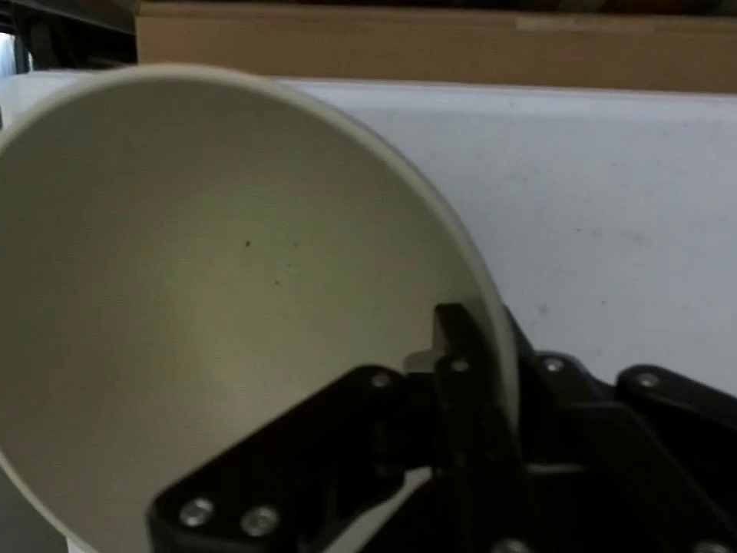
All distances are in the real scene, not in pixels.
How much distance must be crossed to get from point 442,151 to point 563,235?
0.051 meters

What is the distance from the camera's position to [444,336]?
0.490ft

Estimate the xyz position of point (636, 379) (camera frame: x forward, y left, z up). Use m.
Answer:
(0.119, -0.057, -0.022)

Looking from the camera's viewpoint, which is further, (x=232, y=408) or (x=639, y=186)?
(x=232, y=408)

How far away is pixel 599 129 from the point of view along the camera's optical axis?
183mm

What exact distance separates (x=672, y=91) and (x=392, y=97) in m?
0.104

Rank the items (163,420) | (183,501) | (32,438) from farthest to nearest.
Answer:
(163,420)
(32,438)
(183,501)

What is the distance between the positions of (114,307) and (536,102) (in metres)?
0.160

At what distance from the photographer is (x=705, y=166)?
181 millimetres

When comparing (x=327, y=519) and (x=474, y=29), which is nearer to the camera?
(x=327, y=519)

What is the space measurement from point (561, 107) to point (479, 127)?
27mm

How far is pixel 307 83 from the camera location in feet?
0.693

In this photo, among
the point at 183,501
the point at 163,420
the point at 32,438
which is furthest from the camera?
the point at 163,420

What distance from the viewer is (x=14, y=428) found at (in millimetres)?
179

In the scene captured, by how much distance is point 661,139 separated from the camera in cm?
18.1

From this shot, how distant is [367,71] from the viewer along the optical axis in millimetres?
219

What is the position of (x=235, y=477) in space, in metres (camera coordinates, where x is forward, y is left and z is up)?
(0.091, 0.021, -0.032)

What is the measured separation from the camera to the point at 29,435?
0.181 metres

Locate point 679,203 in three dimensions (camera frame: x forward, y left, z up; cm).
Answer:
(18.5, -10.3, 2.4)

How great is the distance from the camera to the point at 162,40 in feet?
0.750

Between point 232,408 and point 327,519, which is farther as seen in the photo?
point 232,408

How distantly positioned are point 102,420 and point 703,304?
0.696ft

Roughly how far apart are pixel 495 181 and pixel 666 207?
0.187 ft
